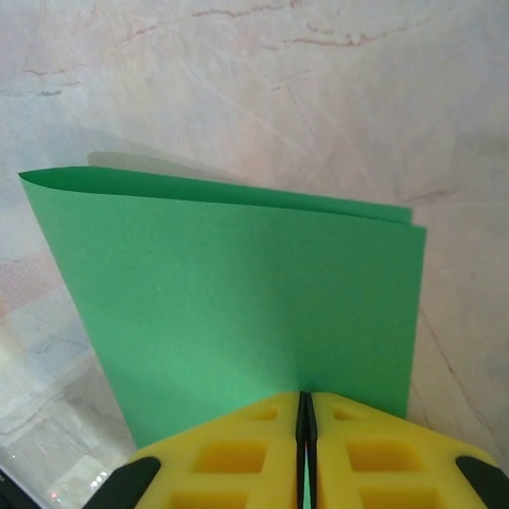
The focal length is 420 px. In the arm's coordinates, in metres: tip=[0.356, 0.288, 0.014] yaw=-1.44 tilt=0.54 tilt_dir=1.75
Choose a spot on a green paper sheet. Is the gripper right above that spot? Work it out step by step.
Green paper sheet: at (223, 296)
Spot straight below the gripper: (309, 408)
Error right in the image ≈ -0.020 m
Error up in the image ≈ 0.026 m
Image right, in the arm's axes = (cos(yaw), sin(yaw)) = (cos(-1.44), sin(-1.44)) = (0.130, -0.991)
Image up, in the arm's axes = (-sin(yaw), cos(yaw)) = (0.991, 0.130)
Move = error right × image right + error up × image up = -0.020 × (0.130, -0.991) + 0.026 × (0.991, 0.130) = (0.023, 0.023) m
Goal = tip + move = (0.356, 0.288) + (0.023, 0.023) = (0.379, 0.311) m
Length of the move = √(0.023² + 0.023²) = 0.033 m
Lined up (within 0.02 m)? 0.033 ≥ 0.02, so no
